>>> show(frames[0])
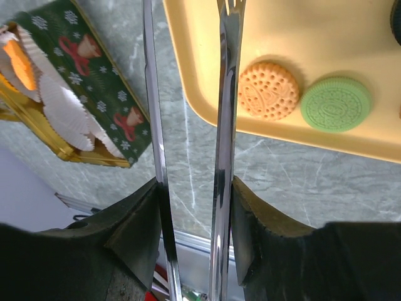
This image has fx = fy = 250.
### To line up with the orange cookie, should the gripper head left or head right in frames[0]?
right

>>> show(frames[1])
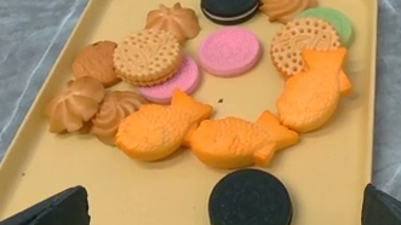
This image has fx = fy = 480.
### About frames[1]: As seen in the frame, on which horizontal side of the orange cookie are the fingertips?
left

